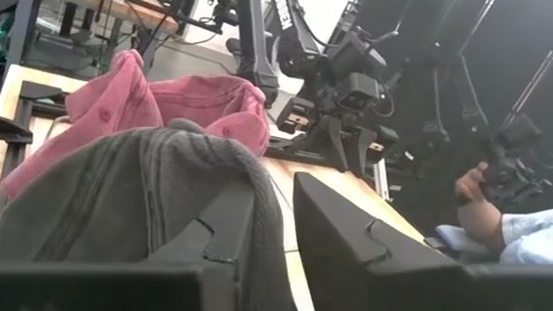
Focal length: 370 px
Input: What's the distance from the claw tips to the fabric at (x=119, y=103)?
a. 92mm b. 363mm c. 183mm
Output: c.
